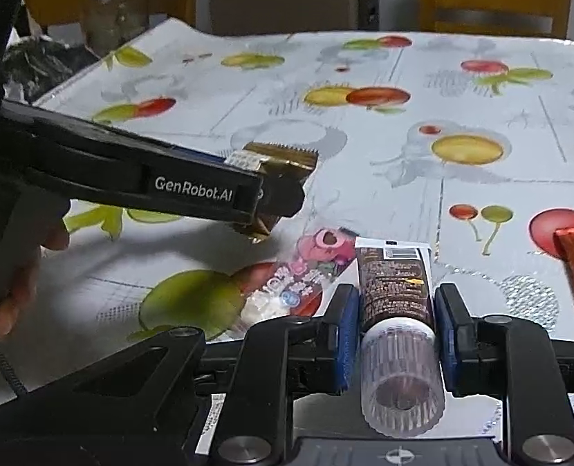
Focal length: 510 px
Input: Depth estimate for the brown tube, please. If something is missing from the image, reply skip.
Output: 129 millimetres, roughly.
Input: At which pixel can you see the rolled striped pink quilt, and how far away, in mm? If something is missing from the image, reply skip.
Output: skip
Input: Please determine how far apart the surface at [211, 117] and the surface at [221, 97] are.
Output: approx 58 millimetres
